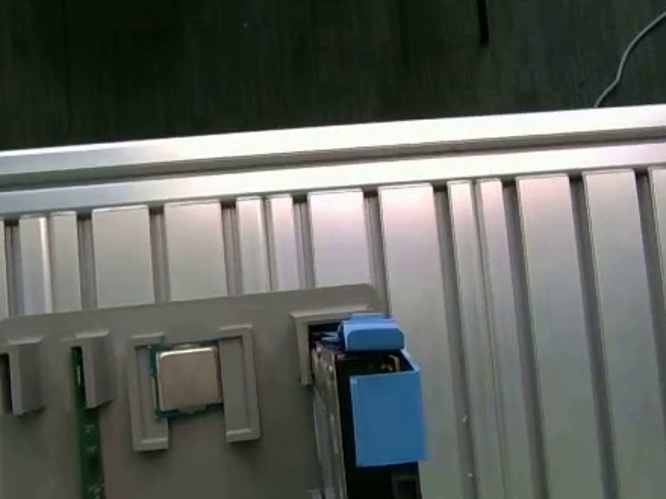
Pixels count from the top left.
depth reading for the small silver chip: 31 centimetres.
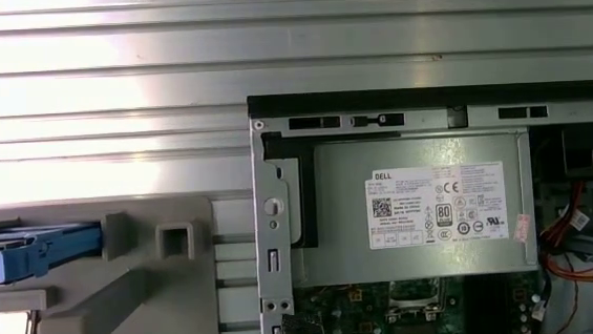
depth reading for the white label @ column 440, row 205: 22 centimetres.
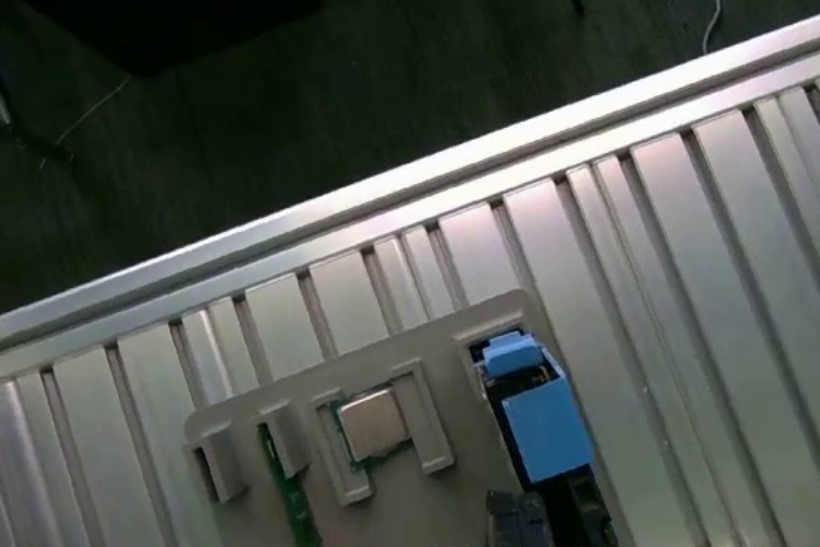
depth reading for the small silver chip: 31 centimetres.
